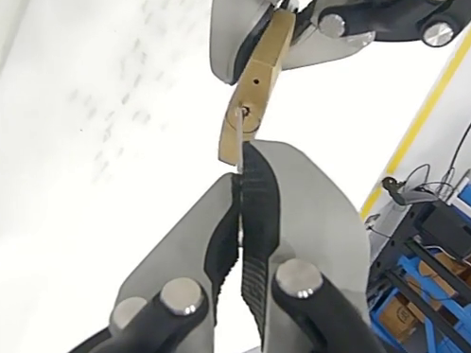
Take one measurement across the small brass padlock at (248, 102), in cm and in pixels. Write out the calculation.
Physical span ≈ 5.5 cm
Opposite edges: (225, 163), (285, 6)
Span in pixels = √((285 - 225)² + (163 - 6)²) = 168 px
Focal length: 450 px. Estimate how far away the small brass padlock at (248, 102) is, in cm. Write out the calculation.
Depth = focal length · physical span / span in pixels = 450 · 5.5 / 168 = 14.7 cm
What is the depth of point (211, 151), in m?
0.37
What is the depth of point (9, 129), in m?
0.26
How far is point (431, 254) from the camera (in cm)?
273.5
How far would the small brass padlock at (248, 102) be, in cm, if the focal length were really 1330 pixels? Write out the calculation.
Depth = focal length · physical span / span in pixels = 1330 · 5.5 / 168 = 43.5 cm
